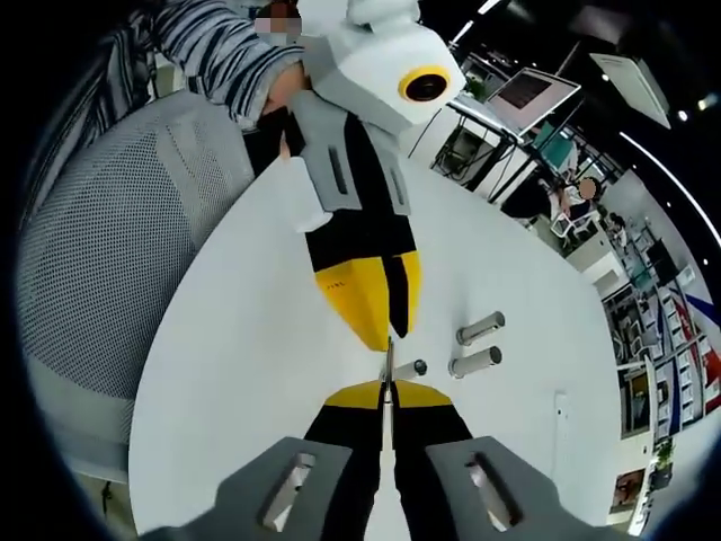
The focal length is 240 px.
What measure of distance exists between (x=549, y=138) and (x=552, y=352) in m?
1.57

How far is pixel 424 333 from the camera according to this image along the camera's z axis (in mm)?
266

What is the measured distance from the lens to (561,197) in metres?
1.75

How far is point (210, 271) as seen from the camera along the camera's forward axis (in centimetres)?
20.4

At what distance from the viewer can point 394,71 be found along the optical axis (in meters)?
0.08

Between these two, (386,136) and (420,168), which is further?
(420,168)

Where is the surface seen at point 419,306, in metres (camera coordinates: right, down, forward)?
(0.054, 0.036, 0.284)

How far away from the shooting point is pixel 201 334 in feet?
0.56

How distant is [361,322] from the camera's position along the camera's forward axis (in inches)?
4.12

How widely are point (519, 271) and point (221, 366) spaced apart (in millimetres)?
512

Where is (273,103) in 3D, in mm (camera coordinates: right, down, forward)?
(-63, -107, 109)

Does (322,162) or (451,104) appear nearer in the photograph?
(322,162)

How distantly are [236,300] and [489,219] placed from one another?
1.646ft

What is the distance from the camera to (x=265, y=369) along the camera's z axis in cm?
18.3

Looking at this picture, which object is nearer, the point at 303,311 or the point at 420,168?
the point at 303,311

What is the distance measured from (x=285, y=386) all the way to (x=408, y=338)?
0.14 metres

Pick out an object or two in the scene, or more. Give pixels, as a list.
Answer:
- thin cotter pin (389, 366)
- grey mesh chair (100, 227)

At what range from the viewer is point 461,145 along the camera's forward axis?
220.6 cm
